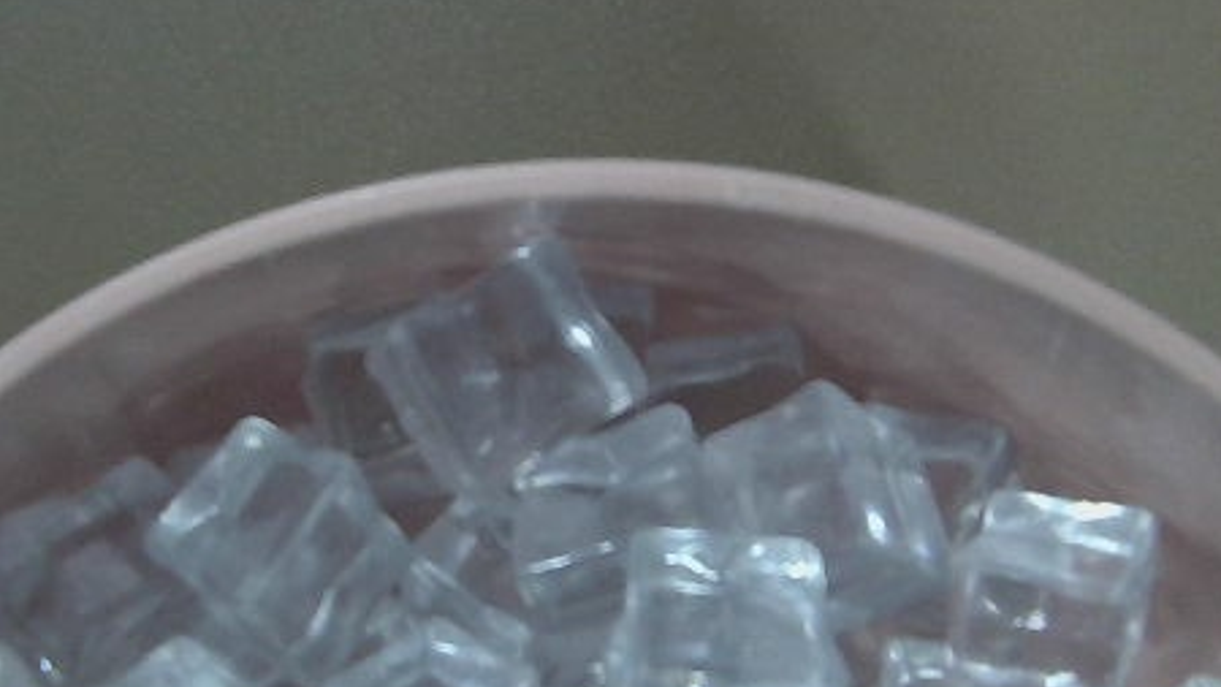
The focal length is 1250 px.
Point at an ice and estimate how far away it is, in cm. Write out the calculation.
Position in the image: (468, 354)
Endpoints: (457, 292), (552, 444)
Span in pixels = √((552 − 457)² + (444 − 292)²) = 179 px
Physical span ≈ 2.3 cm
Distance = focal length × physical span ÷ span in pixels = 1250 × 2.3 ÷ 179 = 16.1 cm
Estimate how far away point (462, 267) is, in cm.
17.6
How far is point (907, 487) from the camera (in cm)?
16.3
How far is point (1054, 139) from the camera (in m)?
0.21
